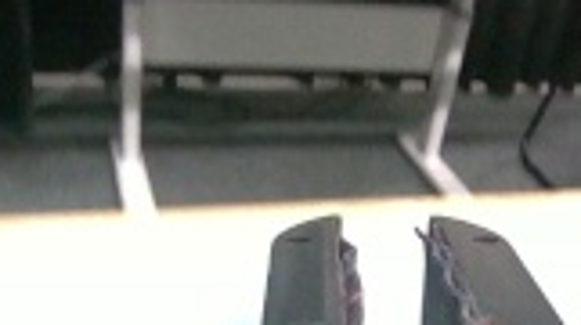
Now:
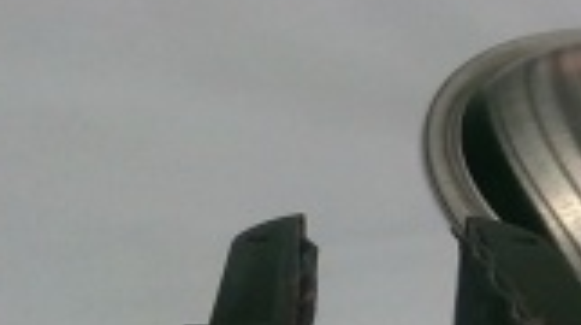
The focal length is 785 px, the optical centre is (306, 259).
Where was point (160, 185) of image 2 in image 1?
out of view
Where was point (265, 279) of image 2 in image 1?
on the gripper
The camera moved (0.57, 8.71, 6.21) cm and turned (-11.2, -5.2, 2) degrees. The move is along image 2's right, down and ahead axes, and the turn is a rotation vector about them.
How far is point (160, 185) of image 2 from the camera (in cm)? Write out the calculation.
Match in image 1: out of view, so can't triangulate
Depth ≈ 18.5 cm
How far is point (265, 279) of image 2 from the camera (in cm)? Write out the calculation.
Match in image 1: it moves with the camera, so can't triangulate
Depth ≈ 8.6 cm
